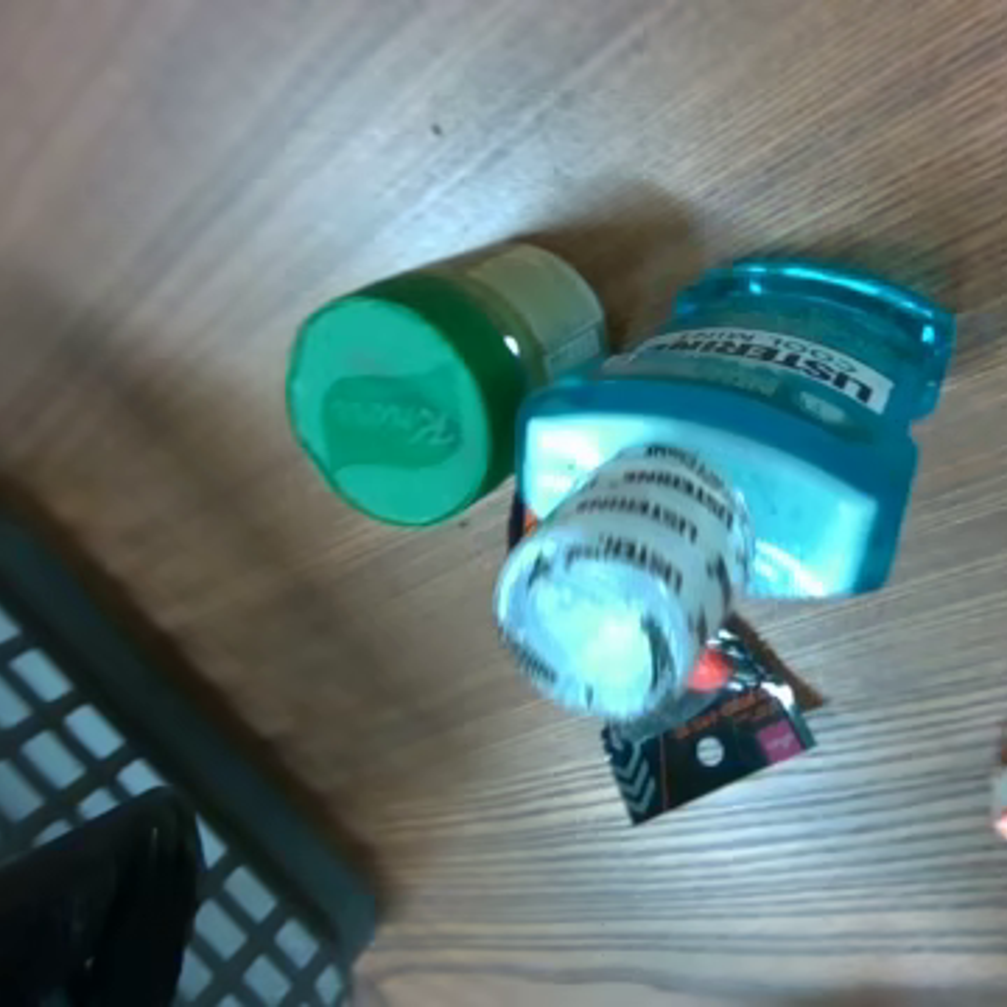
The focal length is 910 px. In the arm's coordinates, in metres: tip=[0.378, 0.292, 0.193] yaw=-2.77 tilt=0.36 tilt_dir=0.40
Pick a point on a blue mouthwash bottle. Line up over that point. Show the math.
Blue mouthwash bottle: at (714, 448)
Spot straight below the gripper: (763, 581)
Error right in the image ≈ -0.014 m
Error up in the image ≈ 0.015 m
Image right, in the arm's axes = (cos(yaw), sin(yaw)) = (cos(-2.77), sin(-2.77)) = (-0.932, -0.363)
Image up, in the arm's axes = (-sin(yaw), cos(yaw)) = (0.363, -0.932)
Move = error right · image right + error up · image up = -0.014 · (-0.932, -0.363) + 0.015 · (0.363, -0.932) = (0.018, -0.009) m
Target = tip + move = (0.378, 0.292) + (0.018, -0.009) = (0.396, 0.283) m
Length of the move = √(0.018² + (-0.009)²) = 0.02012 m
Lined up before the move (within 0.02 m)? 0.02012 ≥ 0.02, so no
